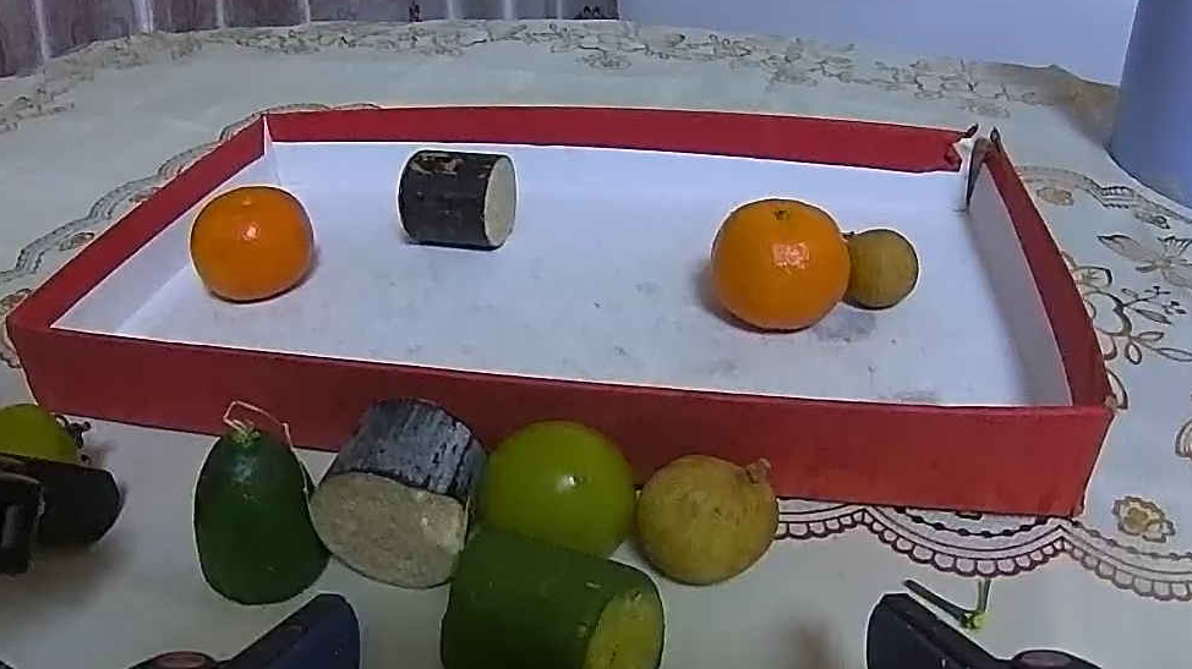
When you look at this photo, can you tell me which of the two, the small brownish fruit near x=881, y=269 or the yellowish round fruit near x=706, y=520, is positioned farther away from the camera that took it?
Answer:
small brownish fruit
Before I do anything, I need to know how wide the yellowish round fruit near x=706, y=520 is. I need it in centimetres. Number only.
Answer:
3.1
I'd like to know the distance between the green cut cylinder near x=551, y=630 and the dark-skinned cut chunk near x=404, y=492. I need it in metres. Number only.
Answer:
0.047
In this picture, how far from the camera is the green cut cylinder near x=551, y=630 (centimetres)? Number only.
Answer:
15.5
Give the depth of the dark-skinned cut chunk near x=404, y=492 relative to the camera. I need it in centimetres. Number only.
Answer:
18.3
